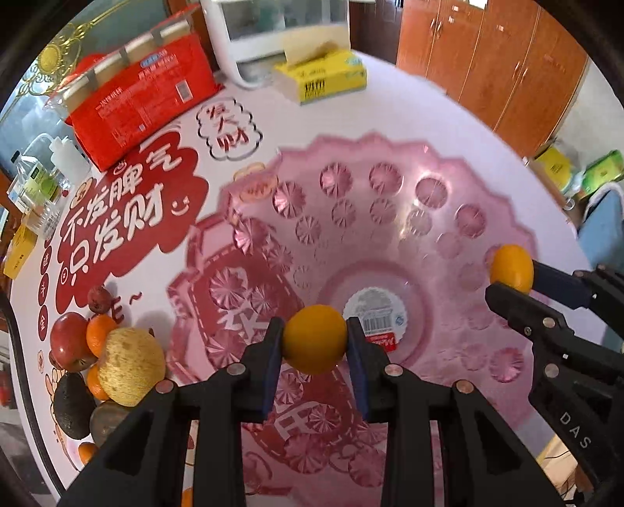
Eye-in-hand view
Estimate depth: point (421, 269).
a. 7.6 inches b. 4.2 inches c. 1.3 inches d. 2.3 inches
-> a. 7.6 inches
Which object, the red printed mat at (129, 202) or point (325, 350), has more distance to the camera?
a. the red printed mat at (129, 202) b. point (325, 350)
-> a. the red printed mat at (129, 202)
From this vantage point, how far off is point (384, 75)?
a. 14.1 inches b. 1.5 inches c. 3.1 inches d. 6.7 inches
-> a. 14.1 inches
Work out whether point (493, 268) or point (337, 86) is the more distant one.
a. point (493, 268) b. point (337, 86)
-> b. point (337, 86)
